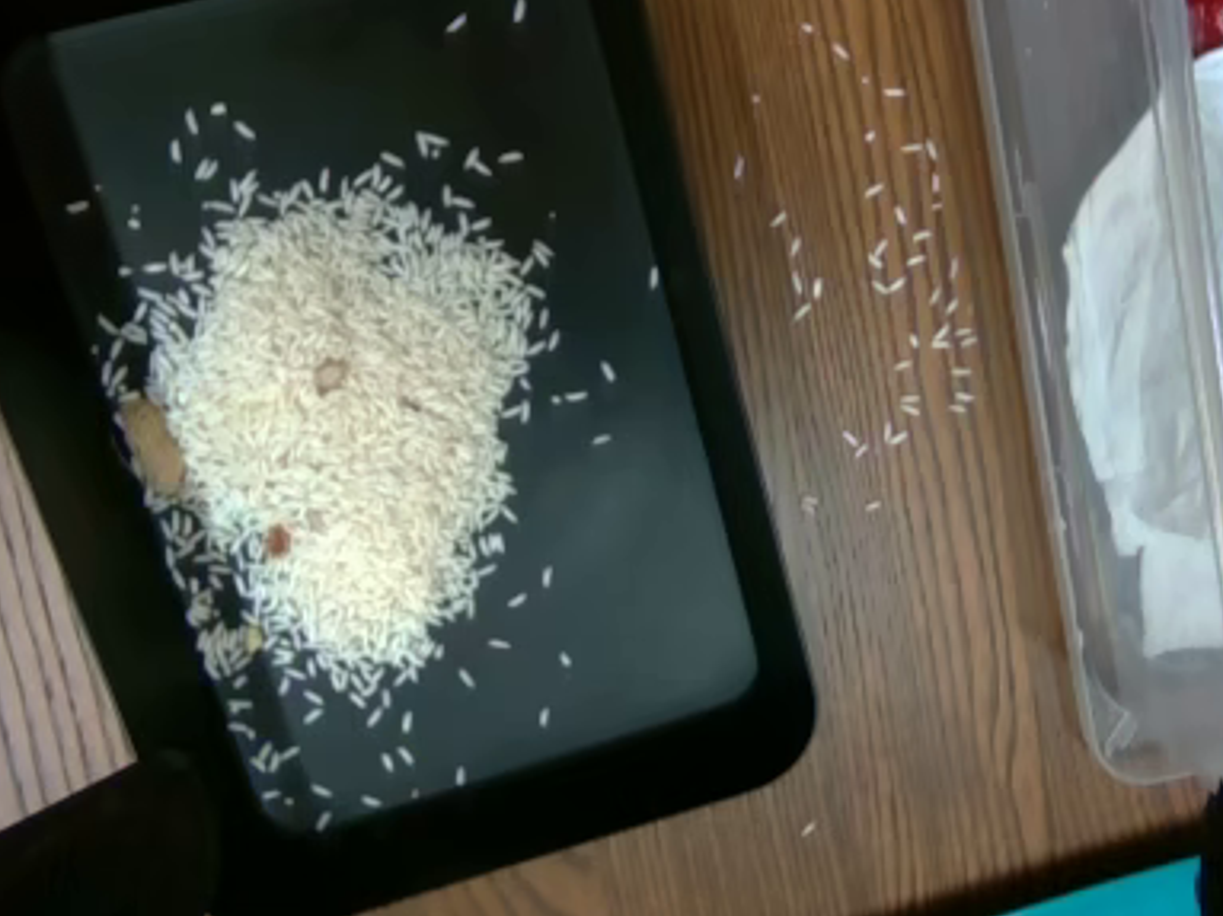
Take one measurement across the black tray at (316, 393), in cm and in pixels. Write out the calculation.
Physical span ≈ 20.8 cm
Edges: (23, 467), (714, 295)
Apparent span = √((714 - 23)² + (467 - 295)²) = 712 px
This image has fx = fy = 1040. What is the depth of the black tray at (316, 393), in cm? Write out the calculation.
Depth = focal length · physical span / apparent span = 1040 · 20.8 / 712 = 30.4 cm
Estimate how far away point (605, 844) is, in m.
0.347
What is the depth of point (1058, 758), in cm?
37.0
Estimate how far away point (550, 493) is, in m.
0.325
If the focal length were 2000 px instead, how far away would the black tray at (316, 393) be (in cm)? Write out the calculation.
Depth = focal length · physical span / apparent span = 2000 · 20.8 / 712 = 58.4 cm
